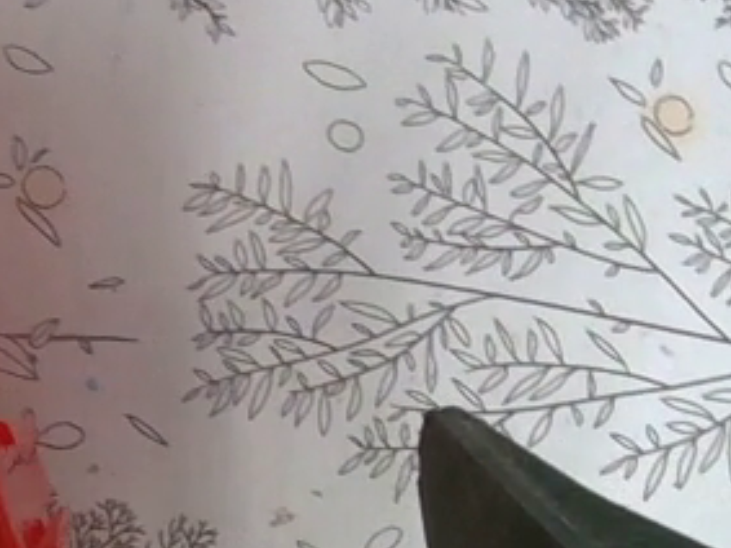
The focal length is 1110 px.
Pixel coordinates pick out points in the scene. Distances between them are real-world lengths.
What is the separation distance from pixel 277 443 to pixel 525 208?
62 millimetres

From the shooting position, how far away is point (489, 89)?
21.2 cm

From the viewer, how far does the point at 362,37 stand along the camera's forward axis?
0.21m

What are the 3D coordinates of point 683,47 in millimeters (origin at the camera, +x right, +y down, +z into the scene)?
(58, -42, 221)

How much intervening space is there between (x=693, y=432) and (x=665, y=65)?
0.223ft

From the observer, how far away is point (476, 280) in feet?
0.68

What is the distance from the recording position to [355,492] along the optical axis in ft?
0.65

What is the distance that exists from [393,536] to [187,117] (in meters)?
0.08

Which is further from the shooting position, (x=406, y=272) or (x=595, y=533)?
(x=406, y=272)

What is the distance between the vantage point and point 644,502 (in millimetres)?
209

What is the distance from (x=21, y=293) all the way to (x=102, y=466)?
0.110ft

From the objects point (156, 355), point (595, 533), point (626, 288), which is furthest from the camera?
point (626, 288)

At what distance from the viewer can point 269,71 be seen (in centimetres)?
20.3

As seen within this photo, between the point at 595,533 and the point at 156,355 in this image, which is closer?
the point at 595,533

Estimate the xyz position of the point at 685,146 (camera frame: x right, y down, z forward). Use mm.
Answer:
(58, -24, 219)

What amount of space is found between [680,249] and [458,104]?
49mm

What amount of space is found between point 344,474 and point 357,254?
0.129ft

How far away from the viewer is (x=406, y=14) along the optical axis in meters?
0.21

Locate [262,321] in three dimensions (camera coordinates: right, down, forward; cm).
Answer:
(-1.9, 0.9, 19.8)

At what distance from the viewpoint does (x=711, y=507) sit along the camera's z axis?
0.696 feet

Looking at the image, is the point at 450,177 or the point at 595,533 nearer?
the point at 595,533

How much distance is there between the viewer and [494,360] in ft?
0.68

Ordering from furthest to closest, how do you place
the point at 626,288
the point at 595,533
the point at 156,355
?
the point at 626,288 > the point at 156,355 > the point at 595,533
